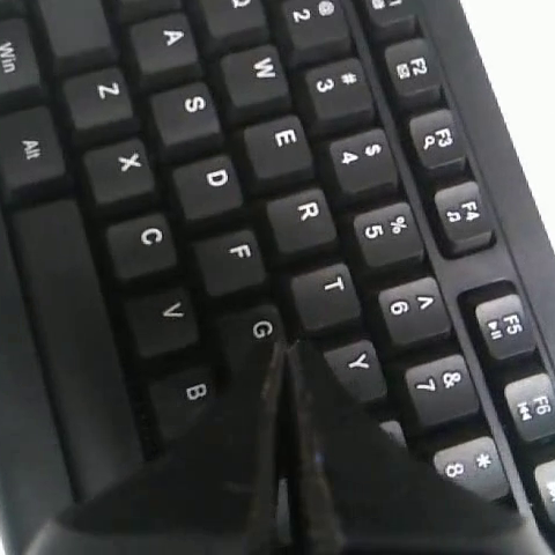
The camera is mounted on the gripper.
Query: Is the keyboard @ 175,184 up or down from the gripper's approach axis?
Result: Up.
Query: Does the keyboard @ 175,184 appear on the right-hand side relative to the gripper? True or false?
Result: False.
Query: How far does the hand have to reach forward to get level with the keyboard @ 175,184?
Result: 3.3 cm.
